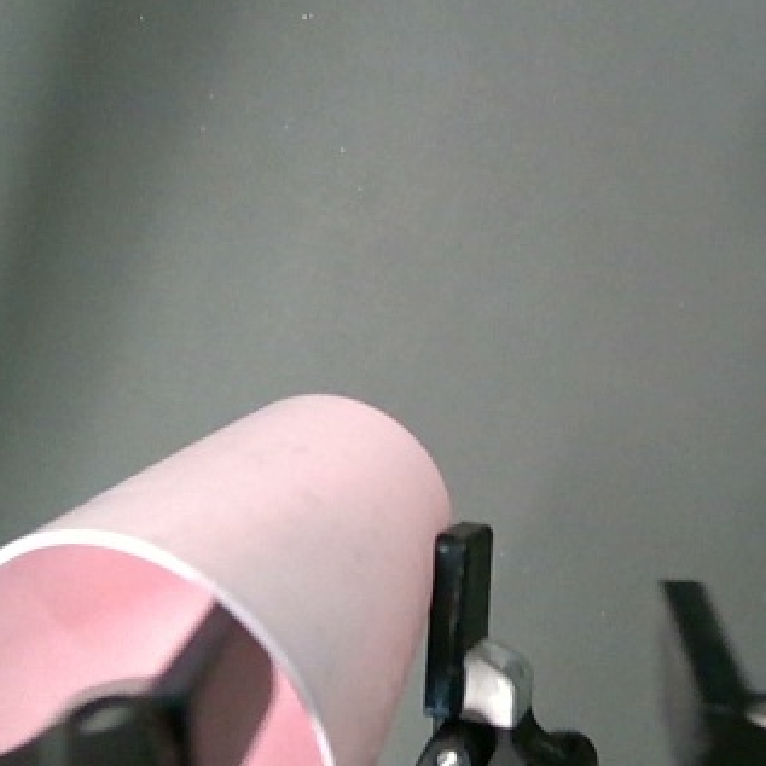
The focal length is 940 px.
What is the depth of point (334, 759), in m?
0.138
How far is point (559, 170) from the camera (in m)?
0.559
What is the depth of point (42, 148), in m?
0.614
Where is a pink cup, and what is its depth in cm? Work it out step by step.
Position in the image: (298, 520)
Opposite edges: (12, 544), (402, 687)
Span in the image = sqrt((402 - 12)^2 + (687 - 544)^2) = 415 px
True span: about 7.0 cm
Distance = focal length * true span / span in the image = 940 * 7.0 / 415 = 15.9 cm
